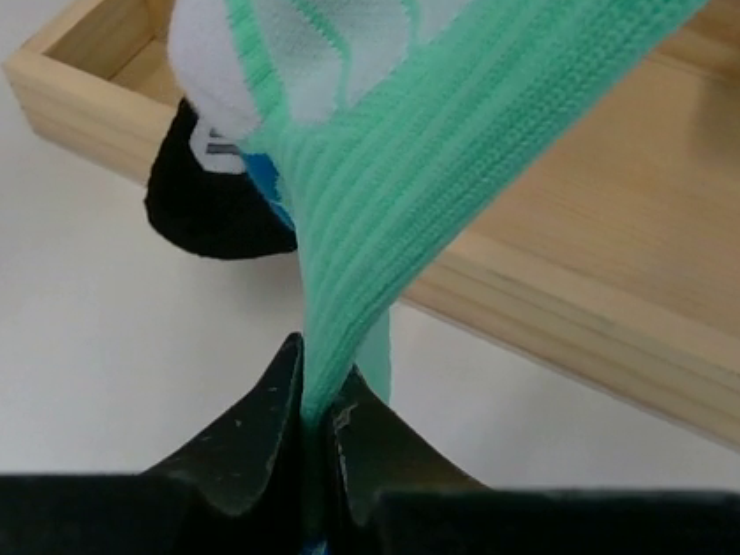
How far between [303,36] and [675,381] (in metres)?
0.23

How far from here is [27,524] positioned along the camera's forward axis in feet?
0.11

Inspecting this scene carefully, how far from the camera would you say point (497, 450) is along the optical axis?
0.29 meters

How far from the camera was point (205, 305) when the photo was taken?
12.61 inches

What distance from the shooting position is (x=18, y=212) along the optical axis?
34.4 cm

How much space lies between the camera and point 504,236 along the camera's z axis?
346 mm

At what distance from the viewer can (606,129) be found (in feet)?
1.28

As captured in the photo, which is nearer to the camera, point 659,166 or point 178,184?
point 178,184

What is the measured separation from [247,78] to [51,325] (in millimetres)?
237

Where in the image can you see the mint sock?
(473, 94)

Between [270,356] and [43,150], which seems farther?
[43,150]

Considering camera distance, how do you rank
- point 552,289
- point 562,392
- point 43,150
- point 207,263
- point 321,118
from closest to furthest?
point 321,118 < point 552,289 < point 562,392 < point 207,263 < point 43,150

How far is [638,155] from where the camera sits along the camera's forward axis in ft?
1.25

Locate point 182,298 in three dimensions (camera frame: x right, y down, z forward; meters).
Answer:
(-0.088, 0.010, 0.321)

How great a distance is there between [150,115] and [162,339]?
0.10 m

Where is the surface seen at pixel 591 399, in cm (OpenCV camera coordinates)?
(9.6, 5.3, 30.6)

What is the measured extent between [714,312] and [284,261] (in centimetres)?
20.3

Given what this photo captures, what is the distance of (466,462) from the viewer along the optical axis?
28.7 cm
